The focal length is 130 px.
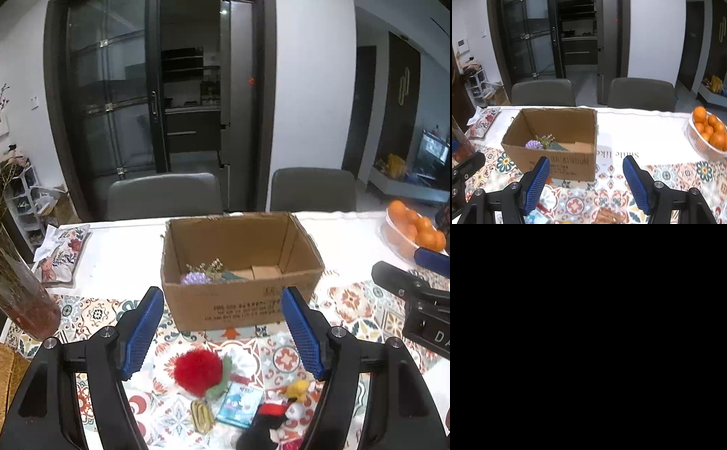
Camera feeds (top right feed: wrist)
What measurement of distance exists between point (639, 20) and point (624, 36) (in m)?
0.229

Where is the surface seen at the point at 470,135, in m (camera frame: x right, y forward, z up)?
(-0.585, 0.459, -0.103)

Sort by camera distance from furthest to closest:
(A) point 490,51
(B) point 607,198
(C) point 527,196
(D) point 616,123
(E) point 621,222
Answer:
(A) point 490,51 > (D) point 616,123 > (B) point 607,198 > (E) point 621,222 > (C) point 527,196

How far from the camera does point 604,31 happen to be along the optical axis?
1.290 m

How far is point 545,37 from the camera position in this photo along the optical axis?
4.151ft

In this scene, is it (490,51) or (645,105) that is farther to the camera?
(490,51)

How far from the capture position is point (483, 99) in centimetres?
145.1

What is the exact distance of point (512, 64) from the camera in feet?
4.858

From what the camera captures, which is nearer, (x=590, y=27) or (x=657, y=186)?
(x=657, y=186)

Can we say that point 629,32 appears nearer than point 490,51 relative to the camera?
Yes

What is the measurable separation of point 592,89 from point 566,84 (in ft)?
5.574

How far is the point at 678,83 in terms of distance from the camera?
2.603m

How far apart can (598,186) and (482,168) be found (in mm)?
430

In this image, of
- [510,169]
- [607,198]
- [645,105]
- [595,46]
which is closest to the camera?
[607,198]

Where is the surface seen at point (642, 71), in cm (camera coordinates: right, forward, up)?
(55.2, 128.1, 43.0)

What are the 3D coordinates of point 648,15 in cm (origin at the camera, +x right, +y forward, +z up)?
(54.6, 91.7, 90.4)

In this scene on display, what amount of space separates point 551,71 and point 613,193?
151.0cm

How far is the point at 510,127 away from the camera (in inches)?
12.29

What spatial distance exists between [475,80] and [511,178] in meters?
1.692

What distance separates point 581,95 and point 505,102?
1.166 metres

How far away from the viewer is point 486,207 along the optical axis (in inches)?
1.84

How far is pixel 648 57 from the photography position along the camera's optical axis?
1181 mm

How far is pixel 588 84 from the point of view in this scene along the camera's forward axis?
247.5cm
